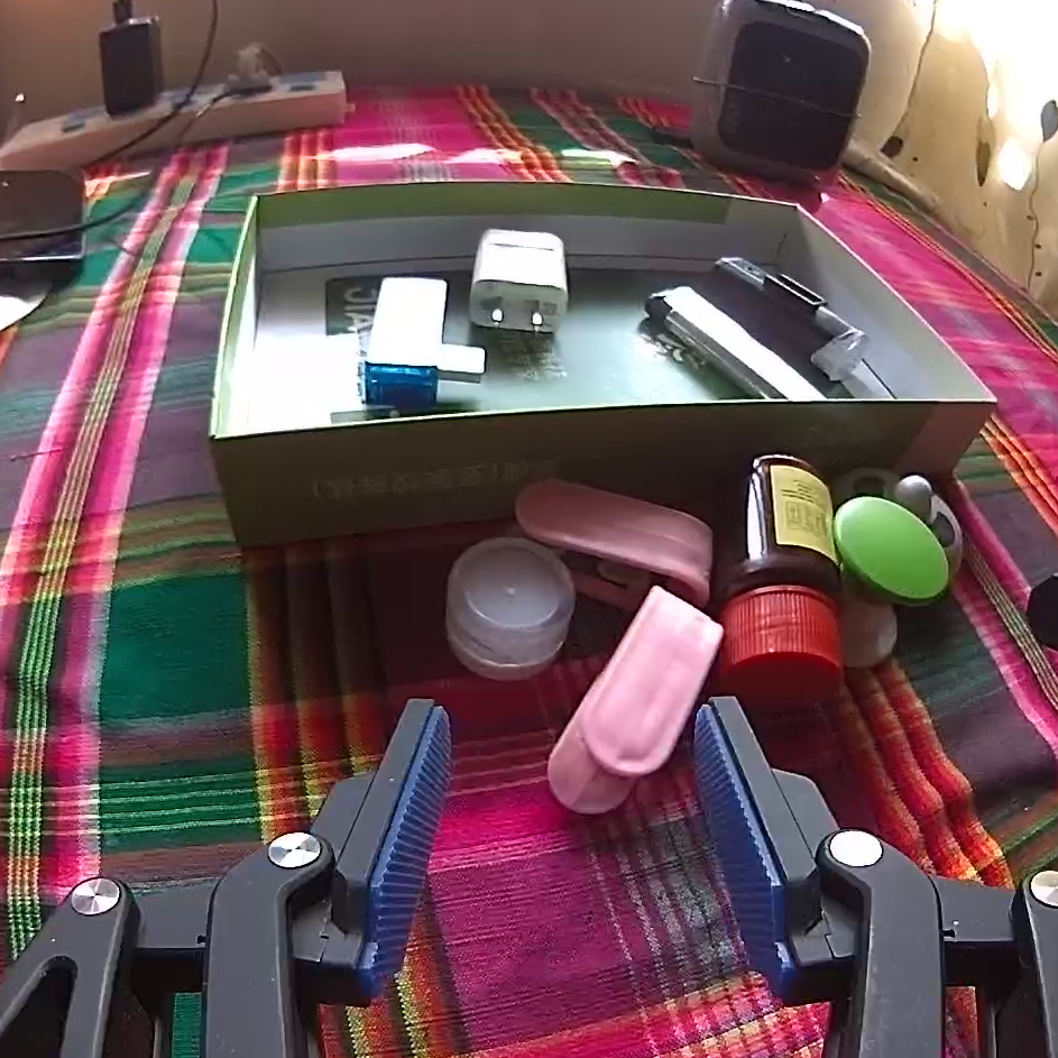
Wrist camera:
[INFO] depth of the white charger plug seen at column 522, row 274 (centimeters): 22.6
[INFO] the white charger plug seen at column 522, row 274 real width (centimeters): 3.2
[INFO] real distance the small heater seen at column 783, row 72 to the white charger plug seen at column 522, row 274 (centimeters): 30.9
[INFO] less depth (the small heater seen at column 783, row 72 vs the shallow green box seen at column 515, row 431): shallow green box
